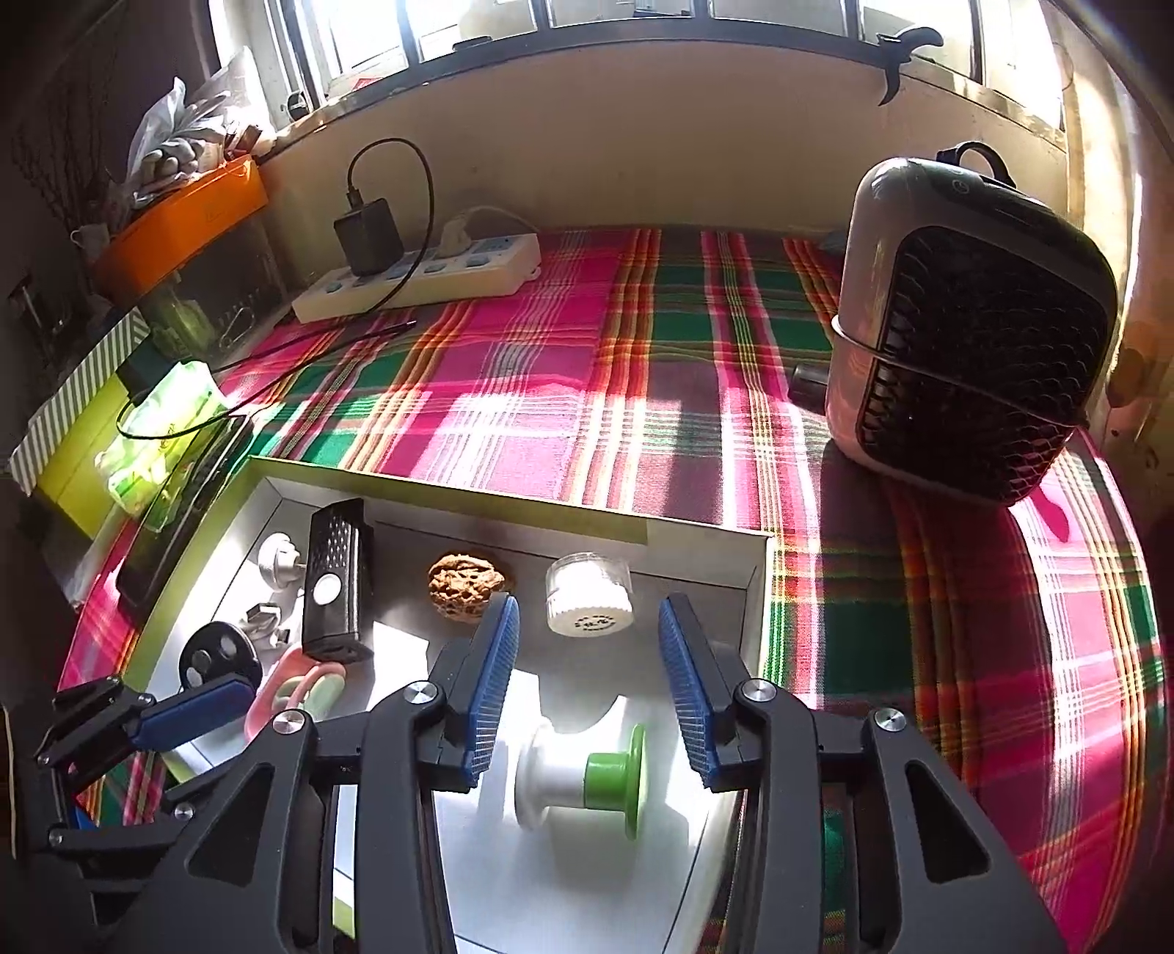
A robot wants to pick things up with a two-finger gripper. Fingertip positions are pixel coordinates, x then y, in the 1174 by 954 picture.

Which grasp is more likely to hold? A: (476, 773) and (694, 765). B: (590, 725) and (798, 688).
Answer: A

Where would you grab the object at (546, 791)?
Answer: [[490, 769], [683, 787]]

